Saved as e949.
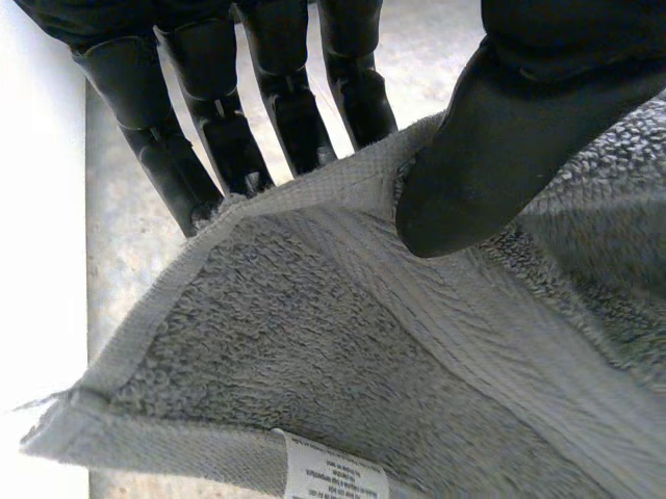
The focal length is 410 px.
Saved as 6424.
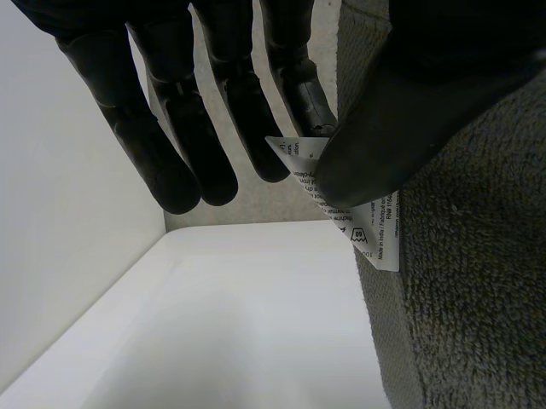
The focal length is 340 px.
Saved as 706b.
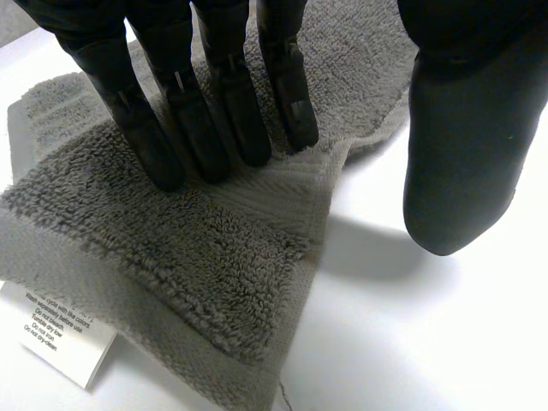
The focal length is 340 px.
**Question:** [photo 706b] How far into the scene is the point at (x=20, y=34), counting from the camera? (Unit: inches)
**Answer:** ~22.1 inches.

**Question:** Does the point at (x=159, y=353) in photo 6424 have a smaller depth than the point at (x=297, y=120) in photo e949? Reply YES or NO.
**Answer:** YES.

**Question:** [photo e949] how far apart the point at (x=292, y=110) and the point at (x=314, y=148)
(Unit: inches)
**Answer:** ~3.2 inches.

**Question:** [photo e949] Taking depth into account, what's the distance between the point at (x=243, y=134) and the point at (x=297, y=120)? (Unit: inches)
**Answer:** ~4.2 inches.

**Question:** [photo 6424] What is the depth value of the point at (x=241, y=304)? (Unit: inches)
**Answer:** ~14.7 inches.

